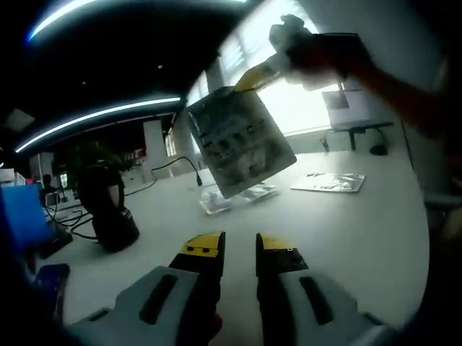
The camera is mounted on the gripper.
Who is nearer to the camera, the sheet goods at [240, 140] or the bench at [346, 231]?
the bench
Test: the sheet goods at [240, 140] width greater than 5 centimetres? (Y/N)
Y
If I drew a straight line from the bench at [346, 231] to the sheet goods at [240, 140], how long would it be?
roughly 0.190 metres
